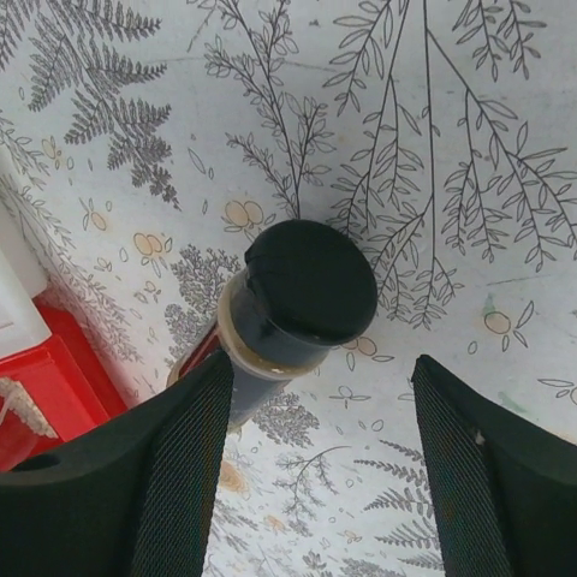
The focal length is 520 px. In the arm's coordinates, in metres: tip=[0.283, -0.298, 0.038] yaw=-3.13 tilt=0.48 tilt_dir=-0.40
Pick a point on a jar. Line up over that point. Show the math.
Jar: at (296, 307)
Where the gripper would land: (325, 357)
Error right in the image ≈ -0.008 m
Error up in the image ≈ 0.018 m
Image right, in the arm's axes = (cos(yaw), sin(yaw)) = (cos(-3.13), sin(-3.13)) = (-1.000, -0.012)
Image up, in the arm's axes = (-sin(yaw), cos(yaw)) = (0.012, -1.000)
Move = error right × image right + error up × image up = -0.008 × (-1.000, -0.012) + 0.018 × (0.012, -1.000) = (0.008, -0.018) m
Goal = tip + move = (0.283, -0.298) + (0.008, -0.018) = (0.291, -0.316) m
Length of the move = √(0.008² + (-0.018)²) = 0.01970 m
Lined up before moving (within 0.02 m)? 0.01970 < 0.02, so yes
